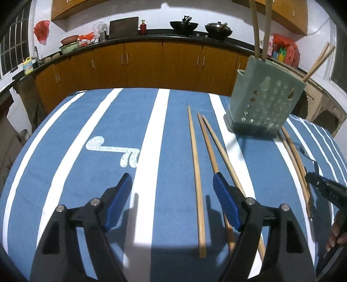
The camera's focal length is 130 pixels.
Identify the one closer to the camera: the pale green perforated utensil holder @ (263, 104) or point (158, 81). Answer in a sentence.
Depth-wise, of the pale green perforated utensil holder @ (263, 104) and point (158, 81), the nearer is the pale green perforated utensil holder @ (263, 104).

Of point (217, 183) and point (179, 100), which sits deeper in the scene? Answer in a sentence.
Between point (217, 183) and point (179, 100), the more distant from the lens is point (179, 100).

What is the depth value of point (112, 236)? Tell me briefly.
Point (112, 236) has a depth from the camera of 10.3 cm.

